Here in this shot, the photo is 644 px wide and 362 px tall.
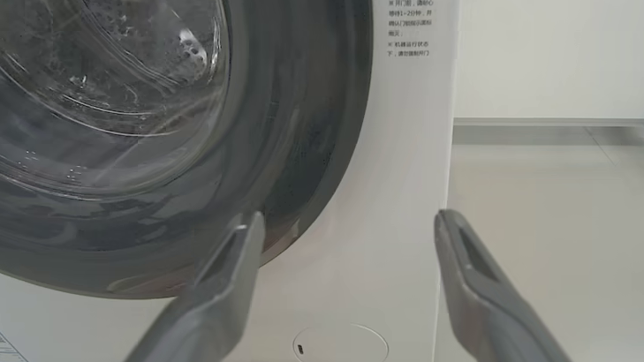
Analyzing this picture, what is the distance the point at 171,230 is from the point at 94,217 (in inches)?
2.93

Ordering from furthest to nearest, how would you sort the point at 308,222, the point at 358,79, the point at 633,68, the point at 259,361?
the point at 633,68 → the point at 259,361 → the point at 308,222 → the point at 358,79

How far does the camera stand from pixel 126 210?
0.411m

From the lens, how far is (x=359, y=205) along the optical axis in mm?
397

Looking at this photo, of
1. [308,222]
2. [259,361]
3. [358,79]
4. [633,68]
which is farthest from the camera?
[633,68]

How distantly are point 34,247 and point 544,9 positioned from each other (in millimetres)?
926

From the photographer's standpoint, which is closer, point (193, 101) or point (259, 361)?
point (193, 101)

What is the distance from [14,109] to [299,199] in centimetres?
28.2

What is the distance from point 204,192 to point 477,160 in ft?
2.701

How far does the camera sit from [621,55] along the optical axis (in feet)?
2.890

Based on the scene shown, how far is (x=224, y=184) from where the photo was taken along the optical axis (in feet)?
1.241

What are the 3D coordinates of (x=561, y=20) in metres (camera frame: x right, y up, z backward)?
(0.482, 0.325, -0.865)

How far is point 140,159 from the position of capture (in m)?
0.410

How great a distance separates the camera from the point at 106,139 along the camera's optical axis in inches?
16.74

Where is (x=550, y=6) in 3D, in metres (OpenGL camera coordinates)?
(0.455, 0.348, -0.856)

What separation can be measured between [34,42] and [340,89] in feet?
0.913

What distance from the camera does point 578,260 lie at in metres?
0.721

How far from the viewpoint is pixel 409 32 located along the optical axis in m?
0.312

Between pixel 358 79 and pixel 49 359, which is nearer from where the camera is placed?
pixel 358 79

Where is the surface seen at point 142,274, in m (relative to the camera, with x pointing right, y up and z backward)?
(-0.167, -0.088, -0.422)

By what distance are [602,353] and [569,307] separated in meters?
0.089

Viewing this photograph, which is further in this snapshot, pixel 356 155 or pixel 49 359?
pixel 49 359

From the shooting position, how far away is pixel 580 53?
0.891 metres
